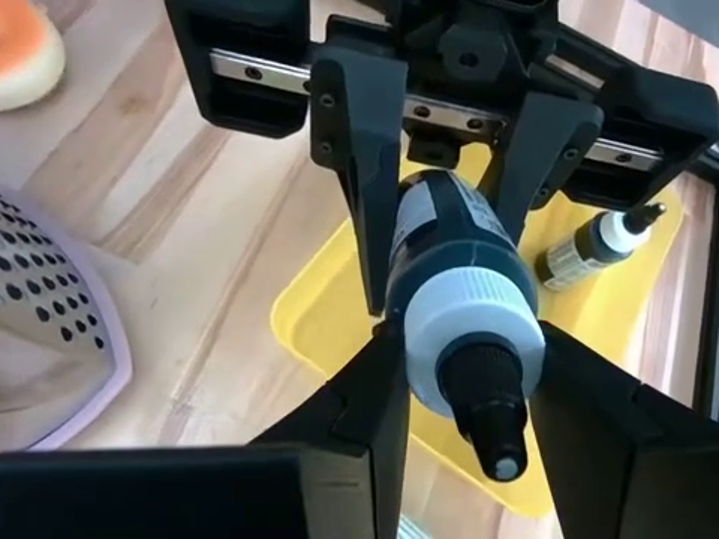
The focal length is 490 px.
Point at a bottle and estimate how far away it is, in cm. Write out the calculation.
Pixel: (611, 234)
Opposite edges: (590, 220), (612, 263)
Size in pixels = sqrt((612 - 590)^2 + (263 - 220)^2) = 48 px
Real size: about 3.2 cm
Depth = focal length * real size / size in pixels = 490 * 3.2 / 48 = 32.7 cm
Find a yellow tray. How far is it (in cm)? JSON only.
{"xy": [322, 322], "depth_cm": 32.5}
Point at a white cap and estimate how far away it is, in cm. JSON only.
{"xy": [469, 301], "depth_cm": 8.9}
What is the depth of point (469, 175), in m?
0.39
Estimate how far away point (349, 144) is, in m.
0.15
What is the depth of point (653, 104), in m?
0.17
